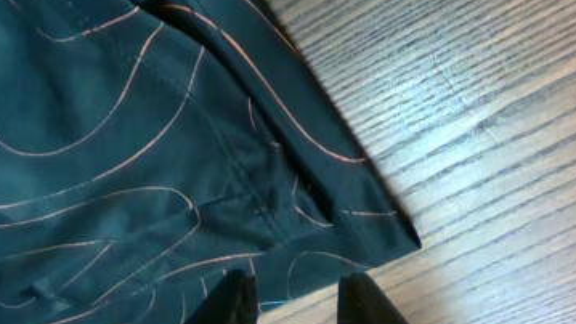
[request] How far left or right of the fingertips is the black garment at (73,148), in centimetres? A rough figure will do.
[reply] left by 8 cm
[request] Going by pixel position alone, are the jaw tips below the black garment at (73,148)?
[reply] yes
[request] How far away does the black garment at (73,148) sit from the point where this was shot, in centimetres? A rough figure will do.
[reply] around 18 cm
